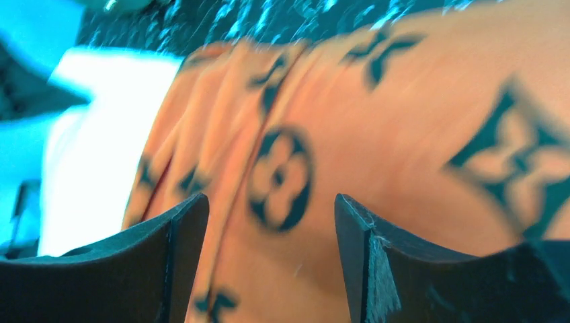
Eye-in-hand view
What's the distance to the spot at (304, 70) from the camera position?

About 184 mm

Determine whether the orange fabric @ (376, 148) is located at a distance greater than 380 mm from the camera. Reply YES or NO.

NO

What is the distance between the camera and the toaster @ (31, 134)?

Not in frame

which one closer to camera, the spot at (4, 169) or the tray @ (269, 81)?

No tray visible

